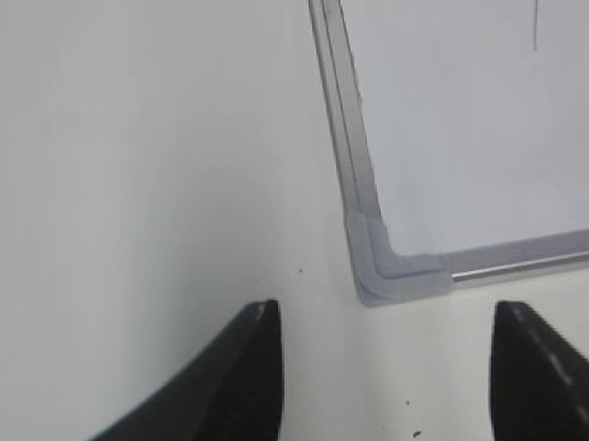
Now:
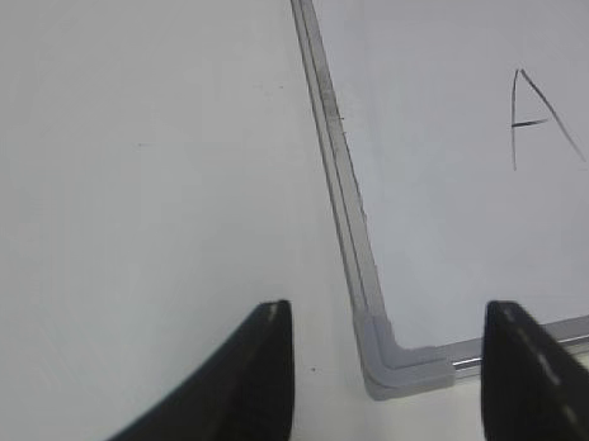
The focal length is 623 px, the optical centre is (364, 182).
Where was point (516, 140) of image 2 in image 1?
[539, 11]
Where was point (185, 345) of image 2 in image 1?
[157, 238]
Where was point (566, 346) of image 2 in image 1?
[574, 259]
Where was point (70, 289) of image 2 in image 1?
[20, 167]
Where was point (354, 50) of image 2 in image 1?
out of view
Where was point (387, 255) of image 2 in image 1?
[384, 146]
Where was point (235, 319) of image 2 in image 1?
[212, 212]
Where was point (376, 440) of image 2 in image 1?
[366, 349]
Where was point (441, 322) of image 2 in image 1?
[441, 227]
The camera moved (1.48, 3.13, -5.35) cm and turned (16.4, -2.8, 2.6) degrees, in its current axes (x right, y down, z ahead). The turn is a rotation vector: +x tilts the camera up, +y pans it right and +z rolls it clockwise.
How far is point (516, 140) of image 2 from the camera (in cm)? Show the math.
Match in image 1: (539, 11)
Lens distortion: small
Corrected for the turn = (539, 11) rotated by (-16.4, 2.8, -2.6) degrees = (561, 184)
Disparity in x = 561 - 516 = 45 px
Pixels from centre = 561 - 364 = 197 px
Depth = (focal length · move right - pixels from centre · move ahead) / disparity = (623 · 1.48 - 197 · (-5.35)) / 45 = (922.04 - (-1053.95)) / 45 = 1975.99 / 45 = 43.9 cm
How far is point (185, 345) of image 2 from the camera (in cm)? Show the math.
Match in image 1: (157, 238)
Lens distortion: small
Corrected for the turn = (157, 238) rotated by (-16.4, 2.8, -2.6) degrees = (184, 435)
Disparity in y = 435 - 345 = 90 px
Pixels from centre = 435 - 182 = 253 px
Depth = (focal length · move down - pixels from centre · move ahead) / disparity = (623 · 3.13 - 253 · (-5.35)) / 90 = (1949.99 - (-1353.55)) / 90 = 3303.54 / 90 = 36.7 cm
